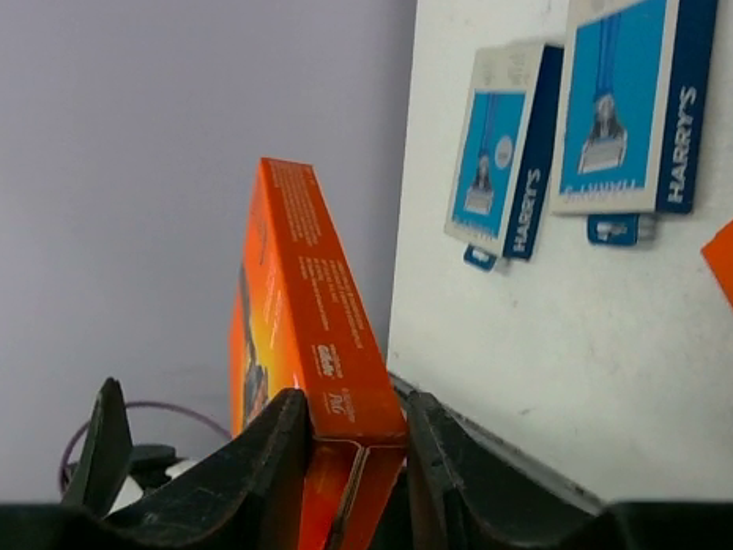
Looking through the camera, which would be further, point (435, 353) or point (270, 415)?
point (435, 353)

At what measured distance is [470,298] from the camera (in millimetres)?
689

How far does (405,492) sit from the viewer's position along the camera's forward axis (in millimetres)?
587

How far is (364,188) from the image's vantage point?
894mm

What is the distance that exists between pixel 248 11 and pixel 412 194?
1.028 ft

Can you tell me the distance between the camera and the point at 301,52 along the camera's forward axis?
840mm

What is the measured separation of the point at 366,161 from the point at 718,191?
540mm

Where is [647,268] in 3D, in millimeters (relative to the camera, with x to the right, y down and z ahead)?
(209, -4, 465)

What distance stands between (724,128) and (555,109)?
0.17 m

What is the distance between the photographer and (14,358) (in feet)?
2.45

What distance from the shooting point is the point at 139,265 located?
0.79m

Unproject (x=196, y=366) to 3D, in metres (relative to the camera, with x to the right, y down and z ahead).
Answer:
(-0.230, 0.124, 0.832)

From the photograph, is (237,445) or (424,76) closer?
(237,445)

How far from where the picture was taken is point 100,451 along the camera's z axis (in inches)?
11.53

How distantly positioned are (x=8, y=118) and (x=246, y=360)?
629 millimetres

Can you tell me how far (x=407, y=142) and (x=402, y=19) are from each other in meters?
0.18

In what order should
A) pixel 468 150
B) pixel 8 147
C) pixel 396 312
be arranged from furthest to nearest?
pixel 396 312 > pixel 8 147 > pixel 468 150

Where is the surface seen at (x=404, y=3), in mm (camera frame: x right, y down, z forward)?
(53, -377, 887)

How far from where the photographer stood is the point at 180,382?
826 mm

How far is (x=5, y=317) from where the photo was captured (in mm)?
738

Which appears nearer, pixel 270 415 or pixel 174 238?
pixel 270 415

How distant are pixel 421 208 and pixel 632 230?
37.9 cm

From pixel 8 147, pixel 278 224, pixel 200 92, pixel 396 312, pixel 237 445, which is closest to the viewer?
pixel 237 445
